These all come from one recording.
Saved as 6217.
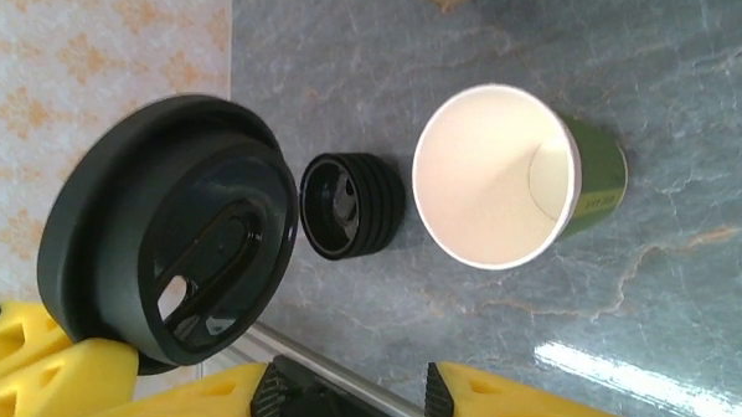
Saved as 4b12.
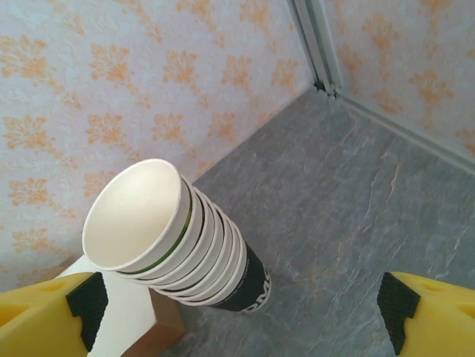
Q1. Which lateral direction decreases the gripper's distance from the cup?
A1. left

